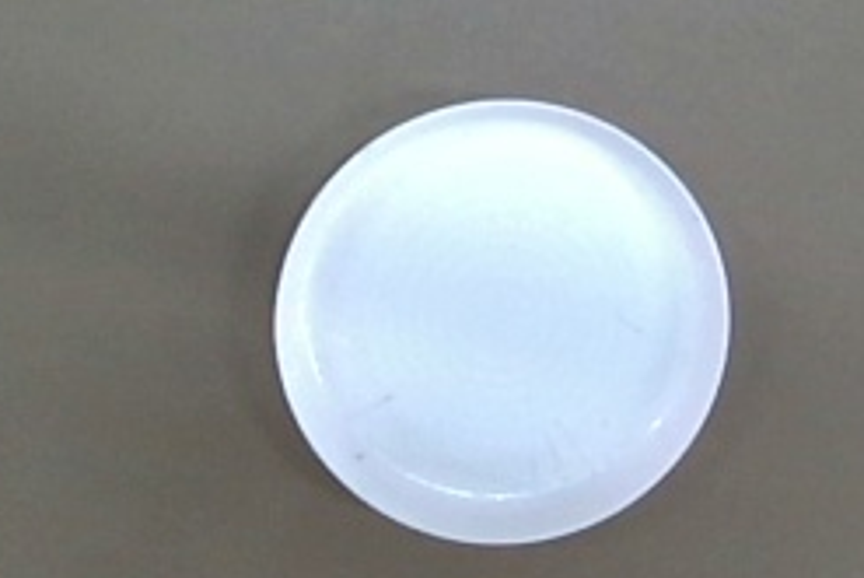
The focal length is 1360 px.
The white plate at (x=501, y=320) measures 184 mm across.
